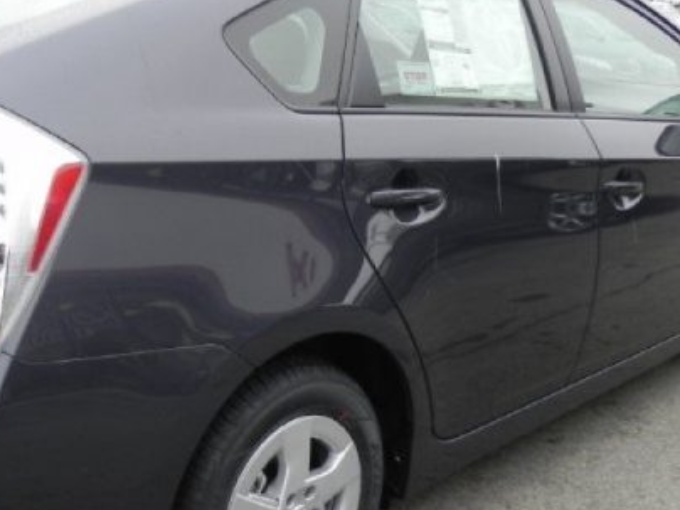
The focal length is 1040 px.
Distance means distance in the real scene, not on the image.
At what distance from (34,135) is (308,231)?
0.63m

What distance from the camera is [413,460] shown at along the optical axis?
2.62 m

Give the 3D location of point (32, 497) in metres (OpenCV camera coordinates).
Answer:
(-0.54, 0.43, 1.78)

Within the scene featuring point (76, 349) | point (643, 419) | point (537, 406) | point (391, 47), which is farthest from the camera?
point (643, 419)

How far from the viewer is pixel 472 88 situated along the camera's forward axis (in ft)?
8.98

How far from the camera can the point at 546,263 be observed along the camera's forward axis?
9.39ft

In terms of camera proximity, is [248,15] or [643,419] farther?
[643,419]

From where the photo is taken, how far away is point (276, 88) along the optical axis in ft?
7.25

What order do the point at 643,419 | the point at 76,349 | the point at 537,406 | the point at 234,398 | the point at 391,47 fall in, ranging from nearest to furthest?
1. the point at 76,349
2. the point at 234,398
3. the point at 391,47
4. the point at 537,406
5. the point at 643,419

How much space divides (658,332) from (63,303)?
8.00 ft

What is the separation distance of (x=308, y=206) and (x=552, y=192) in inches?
37.2

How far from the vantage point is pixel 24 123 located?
5.81ft

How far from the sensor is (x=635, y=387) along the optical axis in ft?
13.6

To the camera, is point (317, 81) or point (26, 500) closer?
point (26, 500)

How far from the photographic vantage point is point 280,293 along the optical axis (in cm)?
208

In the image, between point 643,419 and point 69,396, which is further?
point 643,419

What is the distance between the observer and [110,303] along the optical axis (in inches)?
71.3

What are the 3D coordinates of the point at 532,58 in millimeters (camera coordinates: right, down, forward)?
(532, -546, 2974)

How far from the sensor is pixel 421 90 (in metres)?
2.57

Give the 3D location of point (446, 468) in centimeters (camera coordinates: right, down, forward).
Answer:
(28, 57, 275)

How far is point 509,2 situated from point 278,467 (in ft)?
4.96

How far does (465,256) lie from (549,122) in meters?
0.56

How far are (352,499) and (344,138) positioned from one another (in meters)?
0.85
